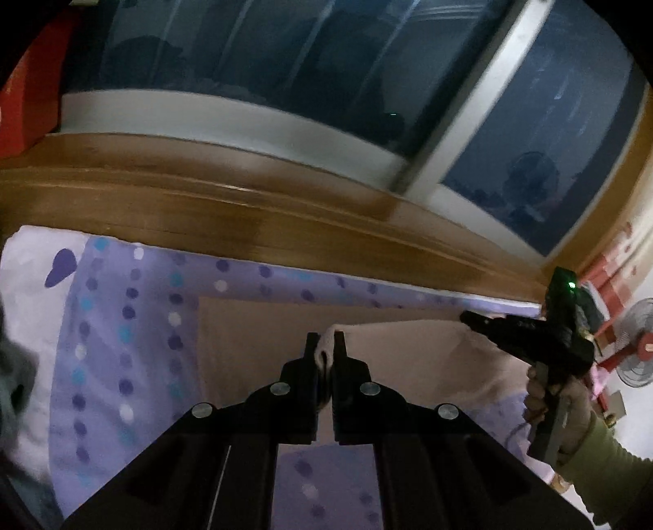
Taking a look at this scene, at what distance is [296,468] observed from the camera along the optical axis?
141mm

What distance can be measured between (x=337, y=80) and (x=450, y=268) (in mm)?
292

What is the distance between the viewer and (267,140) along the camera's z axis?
26.6 cm

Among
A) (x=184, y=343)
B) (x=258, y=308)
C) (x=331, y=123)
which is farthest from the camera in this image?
(x=331, y=123)

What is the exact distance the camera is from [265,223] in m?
0.218

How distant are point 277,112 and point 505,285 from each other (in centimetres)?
50.6

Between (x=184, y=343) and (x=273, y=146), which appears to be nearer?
(x=184, y=343)

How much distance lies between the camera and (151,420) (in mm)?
118

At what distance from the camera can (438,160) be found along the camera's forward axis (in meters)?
0.303

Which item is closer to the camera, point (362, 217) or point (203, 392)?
point (203, 392)

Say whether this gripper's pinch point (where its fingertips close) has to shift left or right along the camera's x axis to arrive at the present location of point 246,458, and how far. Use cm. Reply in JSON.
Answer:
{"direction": "left", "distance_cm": 2.0}

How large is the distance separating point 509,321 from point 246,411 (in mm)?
252

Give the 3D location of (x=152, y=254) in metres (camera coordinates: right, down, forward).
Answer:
(-0.156, -0.020, 0.188)

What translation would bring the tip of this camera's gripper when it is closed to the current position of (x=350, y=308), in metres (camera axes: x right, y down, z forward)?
(0.027, -0.002, 0.123)

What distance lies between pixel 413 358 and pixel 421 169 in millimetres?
255

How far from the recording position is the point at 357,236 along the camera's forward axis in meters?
0.250

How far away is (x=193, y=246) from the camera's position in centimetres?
21.1

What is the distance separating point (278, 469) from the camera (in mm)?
136

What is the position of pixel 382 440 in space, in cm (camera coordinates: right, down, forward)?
(1.6, 4.6, 5.8)

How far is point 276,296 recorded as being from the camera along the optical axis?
0.746ft

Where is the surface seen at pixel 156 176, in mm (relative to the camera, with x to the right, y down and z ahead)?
(-141, -84, 163)

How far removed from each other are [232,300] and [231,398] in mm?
83

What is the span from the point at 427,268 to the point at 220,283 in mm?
252

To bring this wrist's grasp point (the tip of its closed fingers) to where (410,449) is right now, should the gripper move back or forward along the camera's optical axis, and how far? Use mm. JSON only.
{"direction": "back", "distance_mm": 77}

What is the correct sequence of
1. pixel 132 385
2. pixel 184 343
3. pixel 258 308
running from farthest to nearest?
pixel 258 308
pixel 184 343
pixel 132 385

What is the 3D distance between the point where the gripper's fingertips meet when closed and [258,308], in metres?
0.097

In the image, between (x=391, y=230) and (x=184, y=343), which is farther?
(x=391, y=230)
